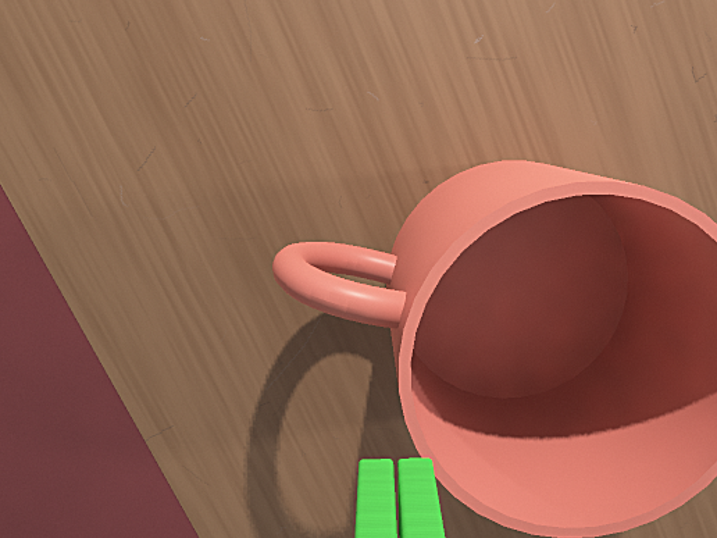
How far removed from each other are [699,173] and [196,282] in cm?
18.6

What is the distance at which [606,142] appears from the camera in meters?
0.250

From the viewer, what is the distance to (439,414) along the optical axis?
0.717 ft

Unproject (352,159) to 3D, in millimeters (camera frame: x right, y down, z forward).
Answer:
(-2, -39, 251)

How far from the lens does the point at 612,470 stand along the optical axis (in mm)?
200

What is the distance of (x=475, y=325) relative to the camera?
259 mm

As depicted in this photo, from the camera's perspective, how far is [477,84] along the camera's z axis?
24.6 cm

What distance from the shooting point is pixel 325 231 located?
257 millimetres

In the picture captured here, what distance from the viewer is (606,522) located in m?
0.179

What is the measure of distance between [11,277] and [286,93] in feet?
0.394

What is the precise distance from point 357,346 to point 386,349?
0.036 feet

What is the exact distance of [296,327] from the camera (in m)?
0.264

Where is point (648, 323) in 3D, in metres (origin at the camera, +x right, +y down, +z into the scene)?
(0.098, 0.018, 0.235)
